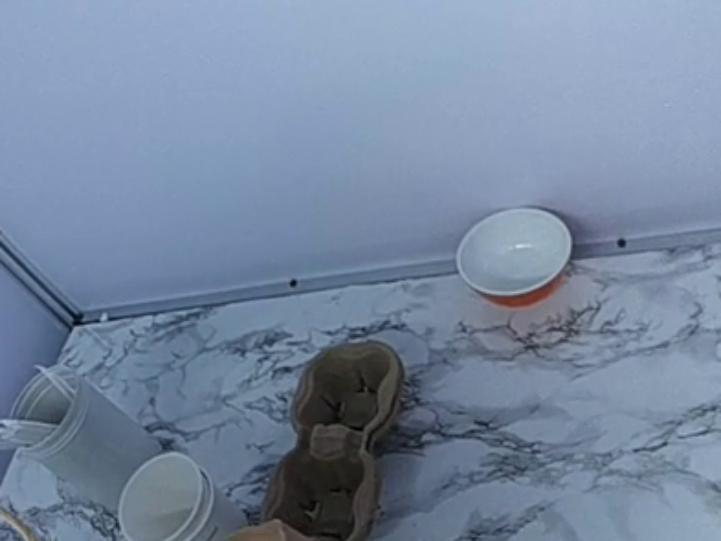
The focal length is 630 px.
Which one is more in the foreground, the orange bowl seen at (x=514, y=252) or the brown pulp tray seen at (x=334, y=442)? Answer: the brown pulp tray
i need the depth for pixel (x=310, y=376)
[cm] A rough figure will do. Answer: around 61 cm
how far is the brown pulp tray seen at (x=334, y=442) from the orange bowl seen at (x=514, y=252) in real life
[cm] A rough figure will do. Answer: around 28 cm
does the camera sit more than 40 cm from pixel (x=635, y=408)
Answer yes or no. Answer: yes
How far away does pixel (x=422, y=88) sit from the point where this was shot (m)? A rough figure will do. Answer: around 0.58 m
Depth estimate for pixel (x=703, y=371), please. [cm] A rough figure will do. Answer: around 51 cm
